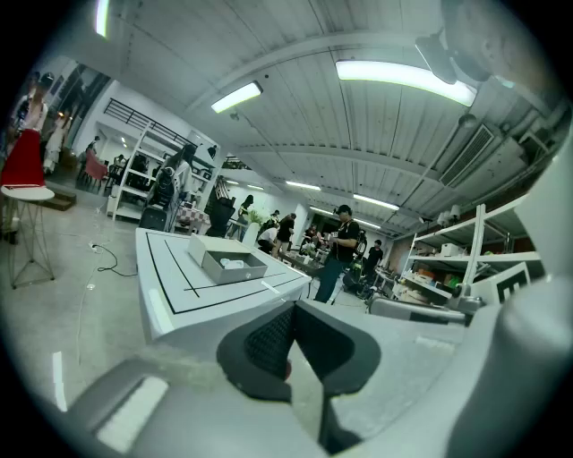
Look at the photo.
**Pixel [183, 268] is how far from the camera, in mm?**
Around 371 mm

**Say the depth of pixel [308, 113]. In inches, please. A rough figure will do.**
Around 70 in

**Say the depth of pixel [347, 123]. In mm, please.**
Around 1683 mm

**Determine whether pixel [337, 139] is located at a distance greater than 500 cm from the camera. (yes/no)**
No

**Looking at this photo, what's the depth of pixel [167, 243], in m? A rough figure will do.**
Around 0.47 m

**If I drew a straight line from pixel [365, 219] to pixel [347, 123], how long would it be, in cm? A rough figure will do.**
Around 365 cm

